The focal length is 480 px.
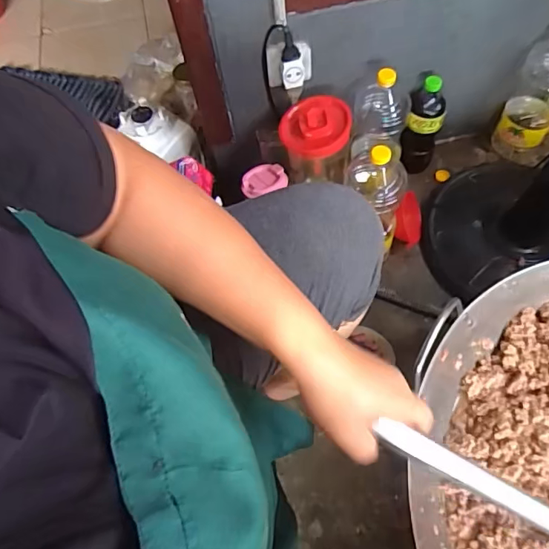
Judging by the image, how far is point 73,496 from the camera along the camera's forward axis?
0.695 ft

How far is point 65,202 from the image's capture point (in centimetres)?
28.4

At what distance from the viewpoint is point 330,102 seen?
0.824 meters

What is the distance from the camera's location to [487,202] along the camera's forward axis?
92.5cm

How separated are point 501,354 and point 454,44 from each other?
0.577m

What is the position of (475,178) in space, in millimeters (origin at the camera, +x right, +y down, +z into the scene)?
(437, -209, 1017)

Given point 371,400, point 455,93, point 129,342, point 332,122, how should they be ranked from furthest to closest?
point 455,93 > point 332,122 > point 371,400 > point 129,342

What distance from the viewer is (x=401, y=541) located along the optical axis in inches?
29.54

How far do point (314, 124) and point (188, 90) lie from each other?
0.339 meters

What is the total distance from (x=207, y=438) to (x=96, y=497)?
0.168 ft

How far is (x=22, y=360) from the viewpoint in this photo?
0.685 feet

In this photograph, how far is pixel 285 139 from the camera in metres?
0.840

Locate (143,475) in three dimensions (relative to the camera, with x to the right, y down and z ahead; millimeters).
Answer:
(-60, 92, 229)

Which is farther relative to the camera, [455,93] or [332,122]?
[455,93]

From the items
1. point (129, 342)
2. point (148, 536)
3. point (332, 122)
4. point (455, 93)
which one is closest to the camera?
point (148, 536)

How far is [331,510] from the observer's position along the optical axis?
79.4 centimetres

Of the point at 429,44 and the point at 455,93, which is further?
the point at 455,93

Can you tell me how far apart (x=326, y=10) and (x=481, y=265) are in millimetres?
551

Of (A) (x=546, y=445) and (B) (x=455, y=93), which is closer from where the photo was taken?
(A) (x=546, y=445)

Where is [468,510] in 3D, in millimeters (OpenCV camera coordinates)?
(225, 273, 559)

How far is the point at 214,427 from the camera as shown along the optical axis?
0.765ft

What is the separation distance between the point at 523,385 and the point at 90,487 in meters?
0.565

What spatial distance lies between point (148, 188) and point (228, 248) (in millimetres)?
73
